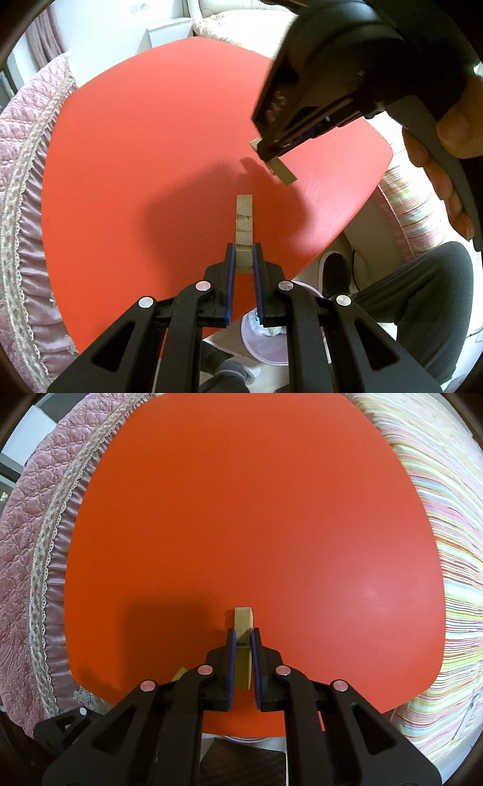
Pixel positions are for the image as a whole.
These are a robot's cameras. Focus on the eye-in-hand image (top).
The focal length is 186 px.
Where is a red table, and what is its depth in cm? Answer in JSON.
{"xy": [136, 151], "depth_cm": 19.5}
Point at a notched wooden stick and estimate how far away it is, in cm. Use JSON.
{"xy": [243, 220], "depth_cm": 13.4}
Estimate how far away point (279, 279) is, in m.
0.09
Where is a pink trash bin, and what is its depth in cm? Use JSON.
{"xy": [272, 341], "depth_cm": 44.0}
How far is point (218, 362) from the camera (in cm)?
38.2
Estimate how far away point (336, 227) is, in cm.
16.2
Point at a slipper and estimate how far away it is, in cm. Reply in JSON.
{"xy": [334, 272], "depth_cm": 55.5}
